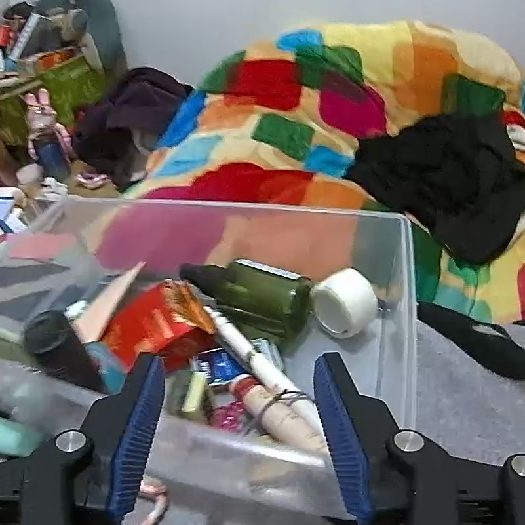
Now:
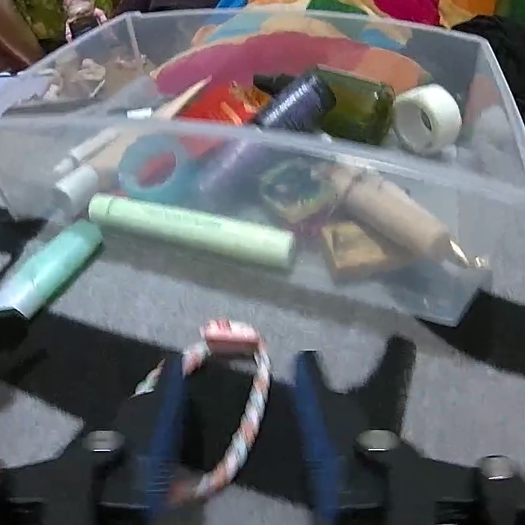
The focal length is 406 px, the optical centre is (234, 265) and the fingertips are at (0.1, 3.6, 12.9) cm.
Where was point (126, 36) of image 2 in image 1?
[65, 221]
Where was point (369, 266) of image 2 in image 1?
[281, 478]
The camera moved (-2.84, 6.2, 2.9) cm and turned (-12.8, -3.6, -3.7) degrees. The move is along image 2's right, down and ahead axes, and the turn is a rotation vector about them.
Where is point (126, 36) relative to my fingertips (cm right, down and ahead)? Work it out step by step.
In image 1: (65, 221)
Lens distortion: too large to triangulate
Depth by eye: about 26.4 cm
Right of the camera: about -8.2 cm
Down from the camera: about -17.3 cm
Offset = (right, down, depth) - fingertips = (-8.2, -17.3, 26.4) - (0.1, 3.6, 12.9) = (-8.3, -20.9, 13.5) cm
Between the fingers? no
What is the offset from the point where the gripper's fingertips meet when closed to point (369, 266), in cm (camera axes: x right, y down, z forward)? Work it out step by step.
In image 1: (281, 478)
Lens distortion: too large to triangulate
Depth by eye: about 14.3 cm
Right of the camera: about 4.9 cm
Down from the camera: about 0.1 cm
Offset = (right, down, depth) - fingertips = (4.9, 0.1, 14.3) - (0.1, 3.6, 12.9) = (4.8, -3.5, 1.4) cm
Between the fingers? no
